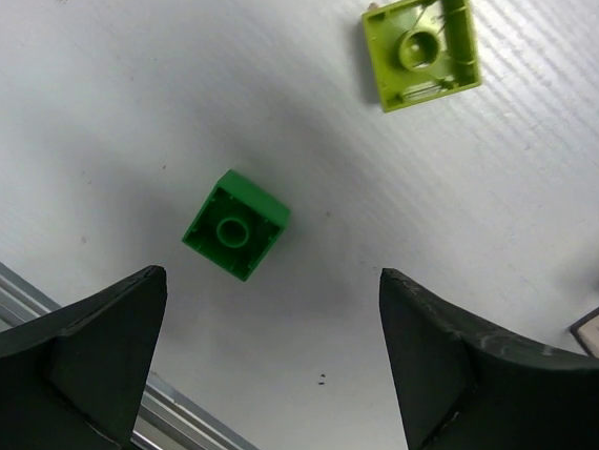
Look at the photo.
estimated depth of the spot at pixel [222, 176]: 7.0 inches
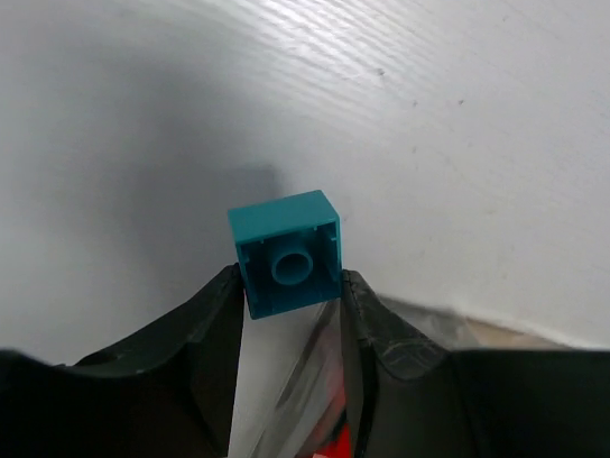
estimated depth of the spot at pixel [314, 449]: 8.5 inches
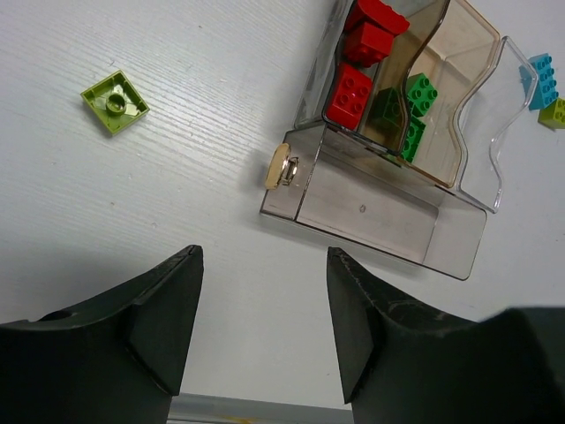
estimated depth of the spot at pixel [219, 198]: 11.7 inches
